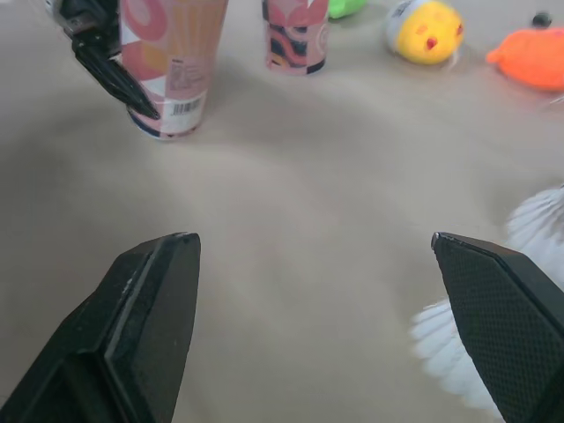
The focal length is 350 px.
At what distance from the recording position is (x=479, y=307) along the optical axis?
78 mm

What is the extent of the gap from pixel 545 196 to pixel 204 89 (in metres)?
0.274

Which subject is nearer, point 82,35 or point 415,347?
point 415,347

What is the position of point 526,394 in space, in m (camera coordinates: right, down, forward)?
(0.045, 0.034, 0.063)

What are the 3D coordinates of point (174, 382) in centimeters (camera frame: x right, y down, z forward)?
(-2.3, 3.5, 7.1)

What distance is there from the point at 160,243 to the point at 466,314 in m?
0.075

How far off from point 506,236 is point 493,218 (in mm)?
16

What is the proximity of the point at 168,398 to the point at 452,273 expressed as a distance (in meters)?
0.074

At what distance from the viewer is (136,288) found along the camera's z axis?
2.48 inches

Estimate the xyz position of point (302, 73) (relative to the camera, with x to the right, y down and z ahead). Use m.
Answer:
(0.020, -0.150, 0.375)

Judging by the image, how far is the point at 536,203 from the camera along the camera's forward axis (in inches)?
9.46

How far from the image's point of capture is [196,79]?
0.273 m

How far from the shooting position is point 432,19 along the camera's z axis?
356 millimetres

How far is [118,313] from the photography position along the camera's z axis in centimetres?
5.8

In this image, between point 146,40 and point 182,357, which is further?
point 146,40

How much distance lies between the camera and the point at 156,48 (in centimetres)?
24.4

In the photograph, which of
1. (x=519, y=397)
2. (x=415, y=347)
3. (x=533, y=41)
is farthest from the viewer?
(x=533, y=41)

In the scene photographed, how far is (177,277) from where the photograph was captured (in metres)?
0.076

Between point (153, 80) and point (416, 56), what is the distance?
27.1 cm

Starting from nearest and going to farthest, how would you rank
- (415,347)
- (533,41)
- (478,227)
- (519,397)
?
(519,397), (415,347), (478,227), (533,41)

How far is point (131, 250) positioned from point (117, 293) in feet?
0.055

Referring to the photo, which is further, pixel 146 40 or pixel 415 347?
pixel 146 40

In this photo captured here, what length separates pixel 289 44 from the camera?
35.3 centimetres
